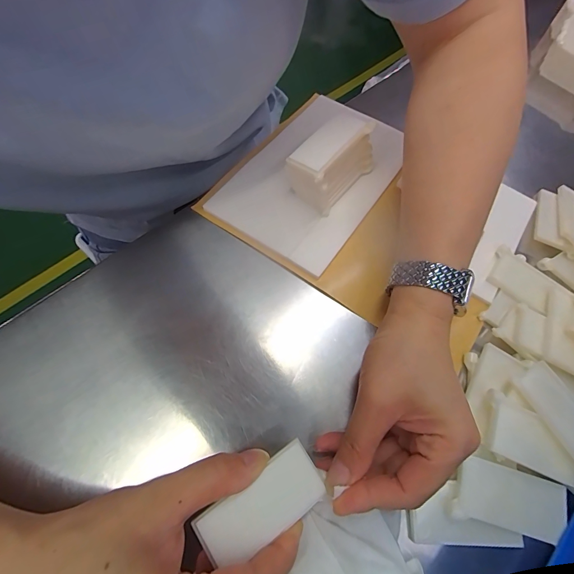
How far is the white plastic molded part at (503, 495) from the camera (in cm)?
21.8
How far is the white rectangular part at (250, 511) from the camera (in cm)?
19.2
